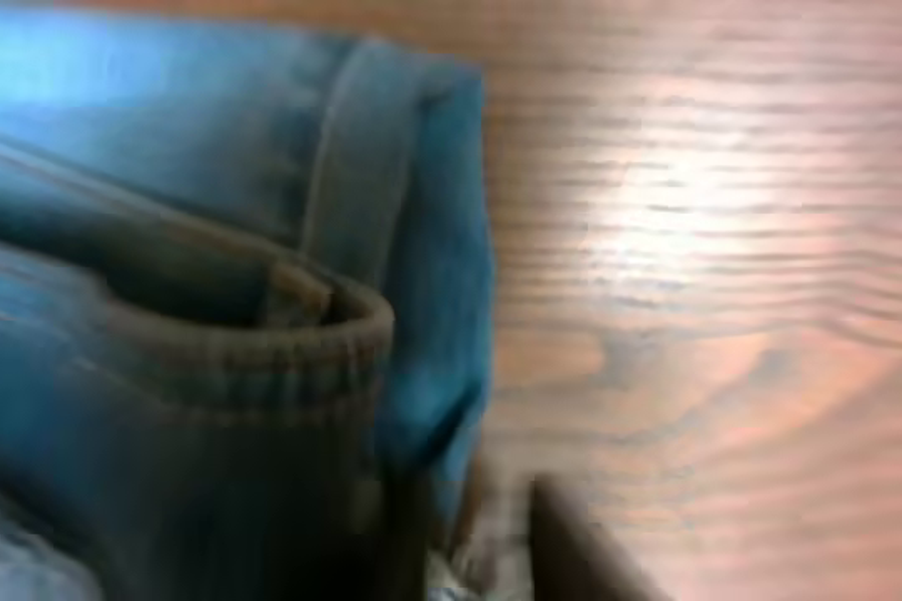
The distance separating the jeans near (166, 318) from the fingertips is 9 centimeters.
